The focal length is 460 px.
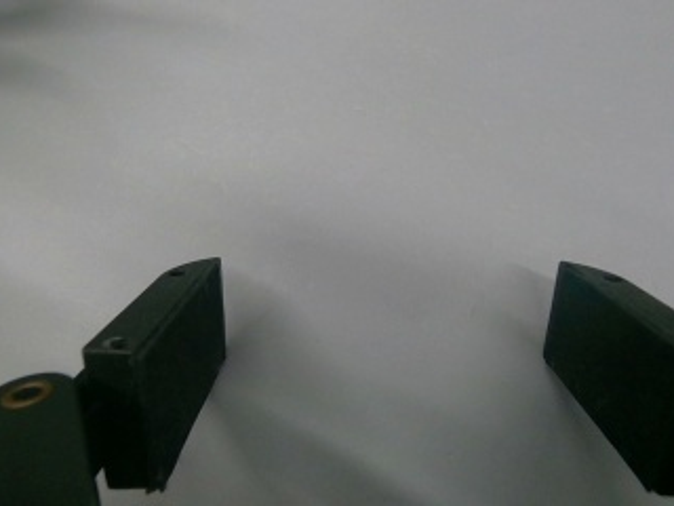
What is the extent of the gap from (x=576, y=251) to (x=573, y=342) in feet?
0.143

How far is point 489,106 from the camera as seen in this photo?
14.3 cm

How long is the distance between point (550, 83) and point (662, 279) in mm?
73

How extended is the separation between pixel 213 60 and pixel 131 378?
125 mm

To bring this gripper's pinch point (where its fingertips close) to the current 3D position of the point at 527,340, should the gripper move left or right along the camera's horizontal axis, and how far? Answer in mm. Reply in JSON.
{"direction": "right", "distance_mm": 34}

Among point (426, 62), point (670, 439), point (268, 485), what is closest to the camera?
point (670, 439)

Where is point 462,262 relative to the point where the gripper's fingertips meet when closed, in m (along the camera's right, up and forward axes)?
(0.022, 0.004, 0.003)

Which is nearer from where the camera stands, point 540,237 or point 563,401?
point 563,401

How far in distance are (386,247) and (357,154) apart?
3.2cm

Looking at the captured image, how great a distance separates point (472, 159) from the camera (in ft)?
0.433

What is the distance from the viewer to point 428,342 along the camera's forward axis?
10.4 centimetres

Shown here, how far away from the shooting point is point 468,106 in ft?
0.469

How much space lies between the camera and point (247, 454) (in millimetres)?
92

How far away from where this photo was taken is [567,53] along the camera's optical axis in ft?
0.513

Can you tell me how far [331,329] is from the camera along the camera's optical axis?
4.17 inches

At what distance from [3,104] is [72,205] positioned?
5.0 centimetres

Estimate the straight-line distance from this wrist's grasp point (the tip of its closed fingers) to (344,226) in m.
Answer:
0.018

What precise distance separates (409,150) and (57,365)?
105mm

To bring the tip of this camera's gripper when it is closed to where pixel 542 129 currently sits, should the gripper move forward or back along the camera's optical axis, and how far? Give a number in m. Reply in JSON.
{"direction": "forward", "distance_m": 0.026}

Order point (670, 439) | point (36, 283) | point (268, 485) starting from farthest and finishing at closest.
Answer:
point (36, 283)
point (268, 485)
point (670, 439)

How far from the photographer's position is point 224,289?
11.1 centimetres

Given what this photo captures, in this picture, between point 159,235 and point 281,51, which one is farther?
point 281,51

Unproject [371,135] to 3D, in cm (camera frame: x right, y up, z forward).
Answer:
(1.0, 3.5, 13.6)

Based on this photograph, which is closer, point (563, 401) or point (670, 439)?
point (670, 439)

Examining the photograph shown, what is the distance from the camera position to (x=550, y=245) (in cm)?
11.7

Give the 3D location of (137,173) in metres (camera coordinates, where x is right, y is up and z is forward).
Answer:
(-0.056, 0.022, 0.129)

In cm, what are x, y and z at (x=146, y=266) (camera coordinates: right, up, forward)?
(-4.7, -0.3, 11.4)
